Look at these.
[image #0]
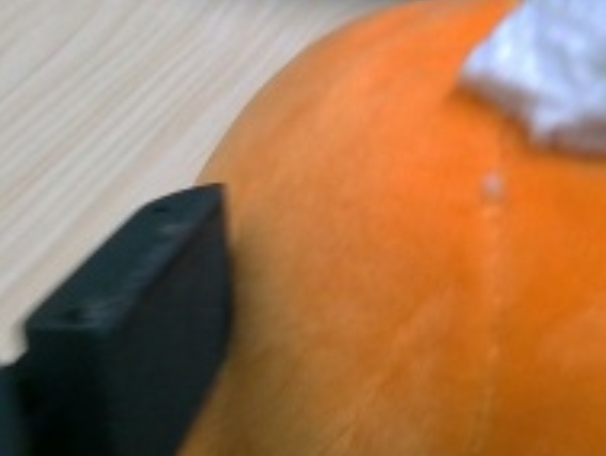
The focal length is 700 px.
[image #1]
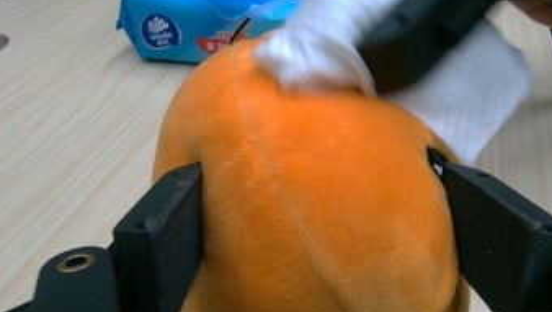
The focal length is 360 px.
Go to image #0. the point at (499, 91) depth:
9cm
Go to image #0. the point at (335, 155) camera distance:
10cm
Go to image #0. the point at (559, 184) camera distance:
9cm
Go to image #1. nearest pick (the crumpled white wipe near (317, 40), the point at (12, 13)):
the crumpled white wipe near (317, 40)
